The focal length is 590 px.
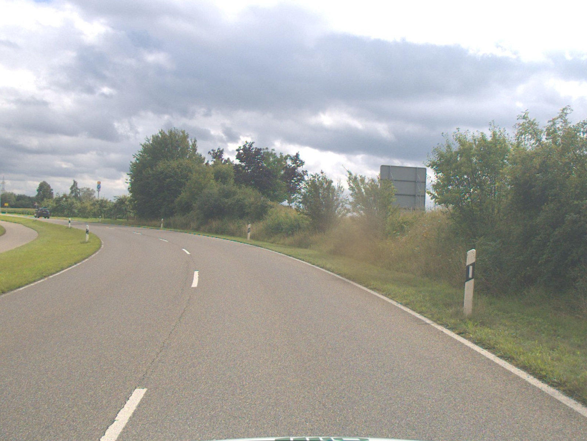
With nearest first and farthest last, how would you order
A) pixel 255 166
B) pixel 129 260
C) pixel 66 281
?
pixel 66 281 < pixel 129 260 < pixel 255 166

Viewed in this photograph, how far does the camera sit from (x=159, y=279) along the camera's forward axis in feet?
49.0

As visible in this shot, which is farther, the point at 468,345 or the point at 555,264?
the point at 555,264

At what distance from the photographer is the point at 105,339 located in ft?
25.5

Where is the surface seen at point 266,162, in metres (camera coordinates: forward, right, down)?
(73.33, -3.30, -6.83)

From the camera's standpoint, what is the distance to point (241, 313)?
9.73 m

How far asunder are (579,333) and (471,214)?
8.29m

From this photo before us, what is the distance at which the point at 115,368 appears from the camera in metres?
6.30

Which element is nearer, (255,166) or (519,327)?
(519,327)

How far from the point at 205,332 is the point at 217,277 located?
7.19 metres

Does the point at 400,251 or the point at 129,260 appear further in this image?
the point at 129,260

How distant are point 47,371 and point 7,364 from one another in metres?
0.59

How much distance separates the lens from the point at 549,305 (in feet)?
34.1

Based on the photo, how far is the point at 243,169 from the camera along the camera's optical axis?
2773 inches

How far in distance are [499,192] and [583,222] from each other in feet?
21.3

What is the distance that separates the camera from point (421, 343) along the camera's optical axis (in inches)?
293

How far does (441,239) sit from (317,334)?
1251 cm

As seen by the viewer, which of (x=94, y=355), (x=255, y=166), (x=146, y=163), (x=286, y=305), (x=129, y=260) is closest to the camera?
(x=94, y=355)

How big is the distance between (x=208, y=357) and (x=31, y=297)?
6.69 m

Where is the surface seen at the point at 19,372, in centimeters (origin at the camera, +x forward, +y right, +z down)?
(604, -279, 148)

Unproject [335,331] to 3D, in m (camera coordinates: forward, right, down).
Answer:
(8.14, 0.58, 1.45)

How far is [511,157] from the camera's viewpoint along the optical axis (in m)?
13.4

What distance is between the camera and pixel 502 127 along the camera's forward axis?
16371 millimetres
